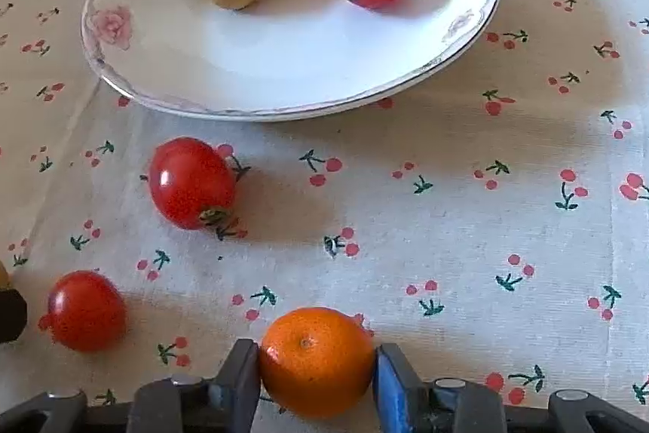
(1) If the plate located at 301,53 were pushed to the orange located at 314,359, would it move closer to the viewer or farther from the viewer?
Solution: Closer.
(2) So the gripper opens to 7 cm. Is the orange located at 314,359 too wide for it? True or false?
Solution: False.
(3) Is the plate located at 301,53 to the left or right of the large tomato located at 193,185 in the image?
Solution: Right.
(4) If you use the large tomato located at 193,185 as a reference, is the orange located at 314,359 on the left or the right in the photo?
Solution: Right.
(5) With the plate located at 301,53 as the fixed target, is the orange located at 314,359 moved down or up in the image?
Solution: Up.
